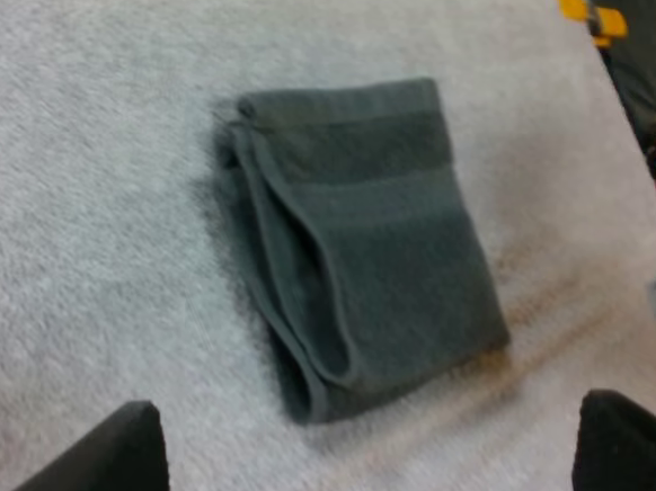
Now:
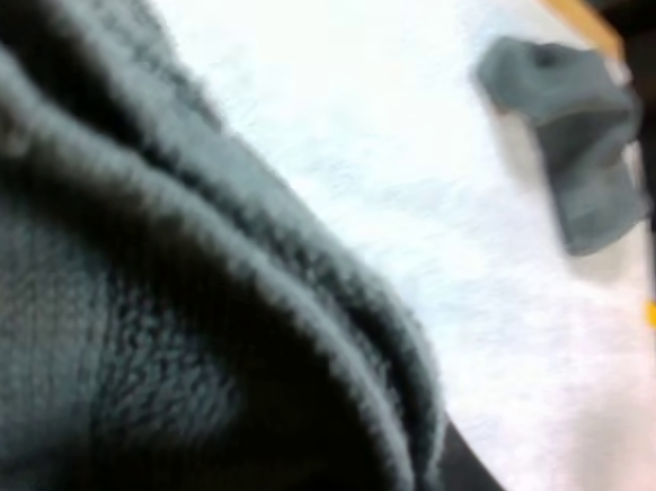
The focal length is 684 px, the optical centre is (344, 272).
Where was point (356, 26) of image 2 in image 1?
out of view
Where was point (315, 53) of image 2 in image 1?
out of view
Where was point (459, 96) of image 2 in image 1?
out of view
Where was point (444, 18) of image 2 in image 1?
out of view
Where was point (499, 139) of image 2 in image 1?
out of view
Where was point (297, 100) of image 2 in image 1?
out of view
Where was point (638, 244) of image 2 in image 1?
out of view
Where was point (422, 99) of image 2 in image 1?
out of view
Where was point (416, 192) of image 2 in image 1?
out of view
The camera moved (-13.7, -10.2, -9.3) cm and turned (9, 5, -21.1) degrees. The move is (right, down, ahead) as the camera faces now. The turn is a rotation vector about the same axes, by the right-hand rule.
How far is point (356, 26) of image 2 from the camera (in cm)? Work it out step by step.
Same point in image 1: out of view, so can't triangulate
Depth by eye ≈ 42.3 cm
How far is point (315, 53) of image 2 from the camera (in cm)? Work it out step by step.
Same point in image 1: out of view, so can't triangulate
Depth by eye ≈ 38.8 cm
